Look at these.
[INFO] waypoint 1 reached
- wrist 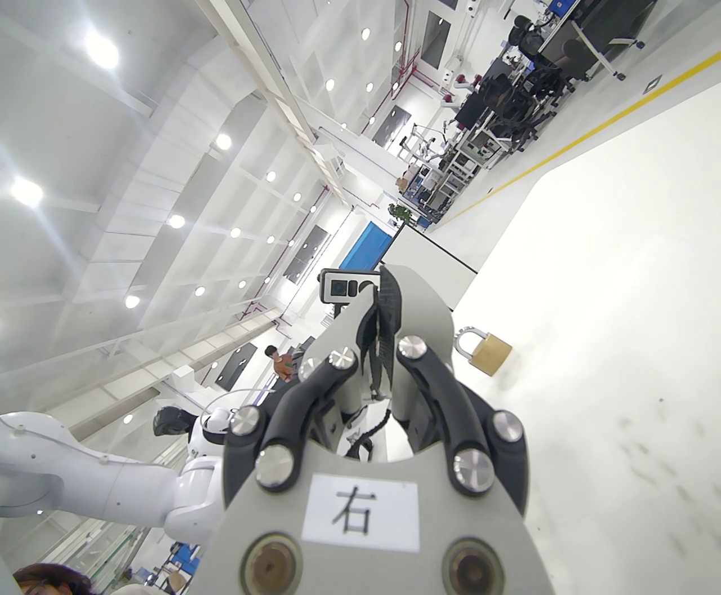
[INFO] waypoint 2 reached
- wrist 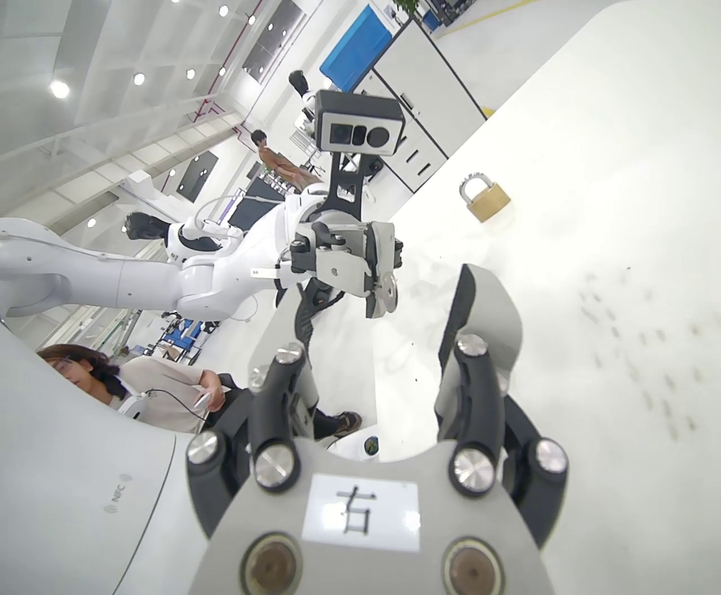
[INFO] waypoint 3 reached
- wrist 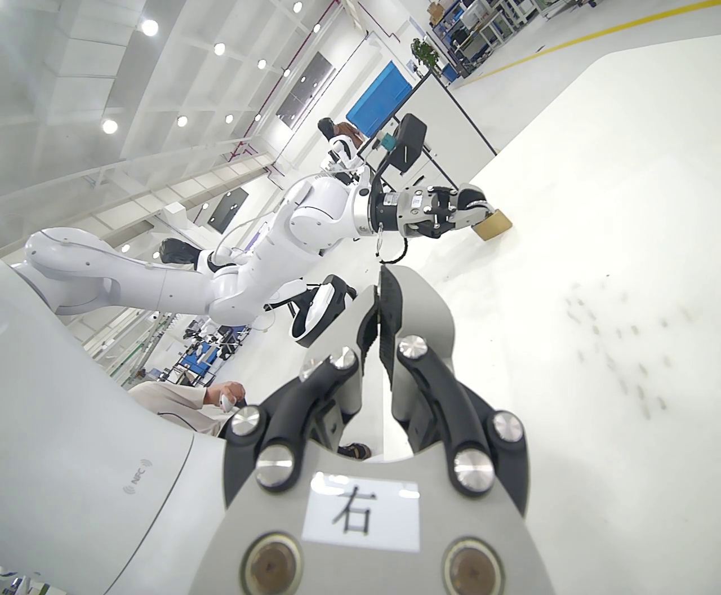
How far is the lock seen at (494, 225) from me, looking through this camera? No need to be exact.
~0.4 metres
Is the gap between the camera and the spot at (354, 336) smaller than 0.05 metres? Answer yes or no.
no
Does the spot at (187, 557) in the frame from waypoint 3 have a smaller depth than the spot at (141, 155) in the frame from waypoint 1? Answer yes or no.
yes
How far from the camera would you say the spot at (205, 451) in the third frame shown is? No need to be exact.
~0.4 metres
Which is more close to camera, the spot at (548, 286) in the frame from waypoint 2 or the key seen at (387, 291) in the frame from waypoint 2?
the key seen at (387, 291) in the frame from waypoint 2
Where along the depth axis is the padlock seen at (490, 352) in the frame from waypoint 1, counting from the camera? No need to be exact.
~0.3 metres
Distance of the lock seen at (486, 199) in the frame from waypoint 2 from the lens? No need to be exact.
~0.3 metres
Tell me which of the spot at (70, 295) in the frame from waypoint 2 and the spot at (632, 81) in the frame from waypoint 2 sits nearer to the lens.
the spot at (632, 81) in the frame from waypoint 2
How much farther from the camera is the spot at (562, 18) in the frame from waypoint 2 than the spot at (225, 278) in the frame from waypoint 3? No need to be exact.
1.4 metres
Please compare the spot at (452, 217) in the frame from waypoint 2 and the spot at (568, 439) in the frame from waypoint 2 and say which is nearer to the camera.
the spot at (568, 439) in the frame from waypoint 2
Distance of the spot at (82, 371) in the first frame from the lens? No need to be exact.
~4.1 metres
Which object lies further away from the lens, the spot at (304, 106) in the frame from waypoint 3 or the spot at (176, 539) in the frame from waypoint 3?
the spot at (304, 106) in the frame from waypoint 3
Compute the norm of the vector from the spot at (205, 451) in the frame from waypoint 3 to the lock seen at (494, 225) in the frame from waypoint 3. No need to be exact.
~0.5 metres
